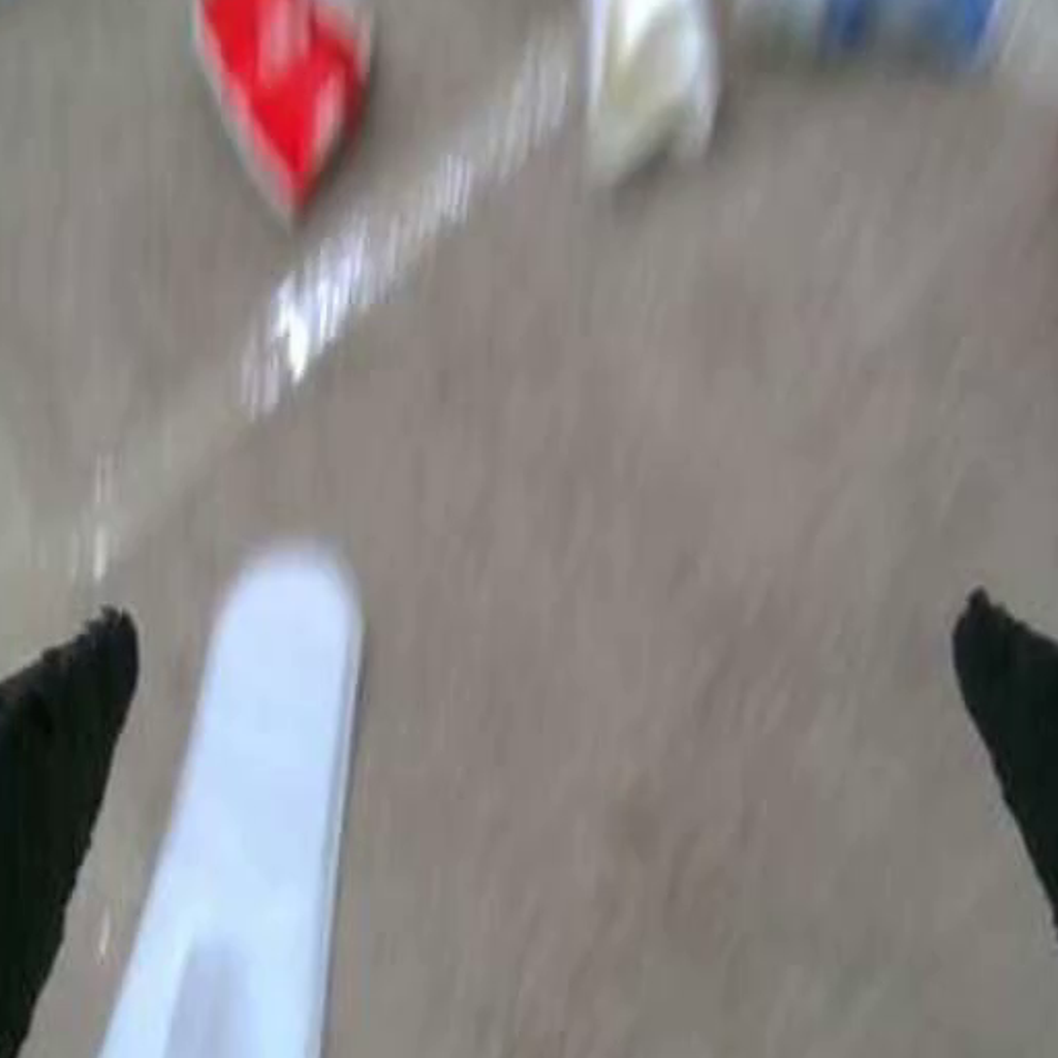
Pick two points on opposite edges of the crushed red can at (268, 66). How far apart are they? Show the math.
Physical span ≈ 10.0 cm
Opposite edges: (211, 89), (370, 26)
Span in the image = √((370 - 211)² + (89 - 26)²) = 171 px
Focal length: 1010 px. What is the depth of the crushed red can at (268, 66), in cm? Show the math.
Distance from the camera = focal length × physical span / span in the image = 1010 × 10.0 / 171 = 59.1 cm
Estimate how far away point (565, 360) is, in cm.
50.3
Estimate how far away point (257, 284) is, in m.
0.583
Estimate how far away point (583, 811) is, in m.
0.427
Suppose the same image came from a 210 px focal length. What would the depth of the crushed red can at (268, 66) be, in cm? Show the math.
Distance from the camera = focal length × physical span / span in the image = 210 × 10.0 / 171 = 12.3 cm
